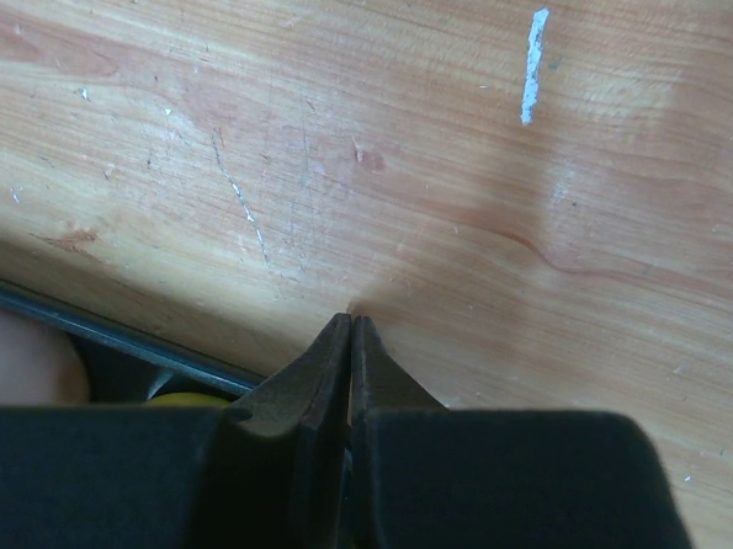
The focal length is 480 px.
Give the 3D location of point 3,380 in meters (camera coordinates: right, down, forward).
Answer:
(-0.114, 0.033, 0.150)

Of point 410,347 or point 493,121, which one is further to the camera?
point 410,347

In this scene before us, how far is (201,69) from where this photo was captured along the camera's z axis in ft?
0.445

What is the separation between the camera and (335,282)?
14.8 cm

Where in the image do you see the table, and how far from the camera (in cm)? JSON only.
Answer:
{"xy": [474, 158], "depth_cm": 12.5}

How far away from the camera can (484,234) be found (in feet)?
0.431

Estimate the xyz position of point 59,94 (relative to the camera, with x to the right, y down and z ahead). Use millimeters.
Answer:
(-97, -57, 150)

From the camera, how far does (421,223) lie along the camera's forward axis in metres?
0.135

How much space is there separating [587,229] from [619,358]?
0.039m

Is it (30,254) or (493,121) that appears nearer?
(493,121)

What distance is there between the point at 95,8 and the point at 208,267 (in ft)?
0.271

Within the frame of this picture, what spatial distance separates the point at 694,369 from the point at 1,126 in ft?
0.747

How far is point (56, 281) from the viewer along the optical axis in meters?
0.178

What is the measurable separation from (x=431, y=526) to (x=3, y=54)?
0.190m

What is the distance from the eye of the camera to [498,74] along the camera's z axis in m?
0.117

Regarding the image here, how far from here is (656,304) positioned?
0.126 meters

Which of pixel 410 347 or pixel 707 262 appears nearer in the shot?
pixel 707 262

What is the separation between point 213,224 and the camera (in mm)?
152
